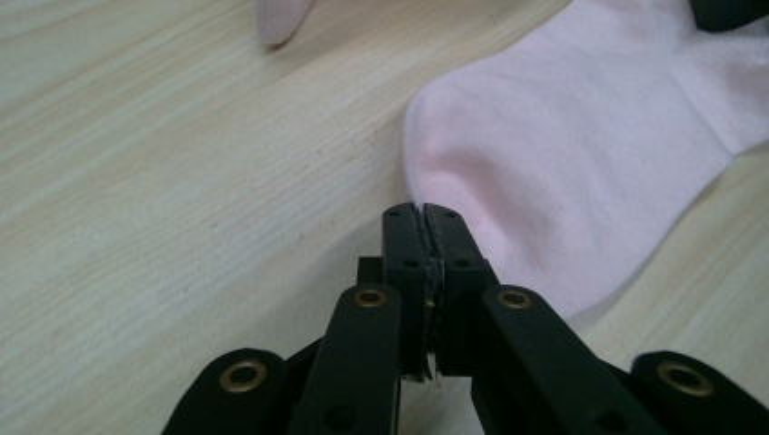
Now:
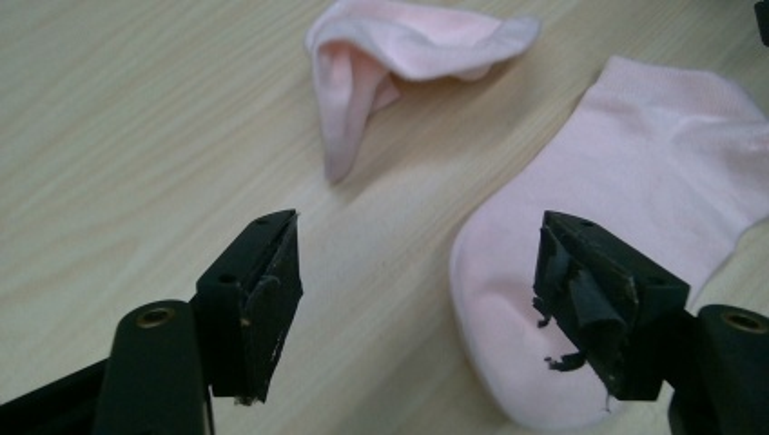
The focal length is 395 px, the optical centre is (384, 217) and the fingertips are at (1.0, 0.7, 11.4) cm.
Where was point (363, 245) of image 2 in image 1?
[295, 125]
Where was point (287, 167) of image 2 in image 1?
[211, 25]
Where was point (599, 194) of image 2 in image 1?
[588, 86]
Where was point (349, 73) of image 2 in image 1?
out of view
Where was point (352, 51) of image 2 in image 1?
out of view
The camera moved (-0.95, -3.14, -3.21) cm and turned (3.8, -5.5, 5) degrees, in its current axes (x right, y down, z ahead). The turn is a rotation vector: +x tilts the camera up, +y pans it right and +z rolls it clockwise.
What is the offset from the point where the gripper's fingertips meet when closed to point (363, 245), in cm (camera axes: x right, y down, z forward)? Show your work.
Same point in image 1: (295, 125)
Lens distortion: small
Without the rotation = (295, 125) rotated by (-3.8, 5.5, -5) degrees = (329, 160)
Parallax in y = 160 − 245 = -85 px
Pixels from centre = 160 − 217 = -57 px
Depth = (focal length × move down − pixels from centre × move ahead) ÷ parallax = (395 × (-3.14) − (-57) × (-3.21)) ÷ (-85) = (-1240.3 − 182.97) ÷ (-85) = -1423.27 ÷ (-85) = 16.7 cm
Right of the camera = (x − centre x) × depth ÷ focal length = (363 − 384) × 16.7 ÷ 395 = -0.9 cm
Down from the camera = (y − centre y) × depth ÷ focal length = (245 − 217) × 16.7 ÷ 395 = 1.2 cm
From the fingertips = (right, down, depth) − fingertips = (-0.9, 1.2, 16.7) − (1.0, 0.7, 11.4) = (-1.9, 0.5, 5.3) cm
Between the fingers? no
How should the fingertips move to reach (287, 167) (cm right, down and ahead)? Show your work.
Same point in image 1: (211, 25)
Lens distortion: small
Without the rotation = (211, 25) rotated by (-3.8, 5.5, -5) degrees = (245, 76)
Parallax in y = 76 − 167 = -91 px
Pixels from centre = 76 − 217 = -141 px
Depth = (focal length × move down − pixels from centre × move ahead) ÷ parallax = (395 × (-3.14) − (-141) × (-3.21)) ÷ (-91) = (-1240.3 − 452.61) ÷ (-91) = -1692.91 ÷ (-91) = 18.6 cm
Right of the camera = (x − centre x) × depth ÷ focal length = (287 − 384) × 18.6 ÷ 395 = -4.6 cm
Down from the camera = (y − centre y) × depth ÷ focal length = (167 − 217) × 18.6 ÷ 395 = -2.4 cm
From the fingertips = (right, down, depth) − fingertips = (-4.6, -2.4, 18.6) − (1.0, 0.7, 11.4) = (-5.6, -3.1, 7.2) cm
Between the fingers? no
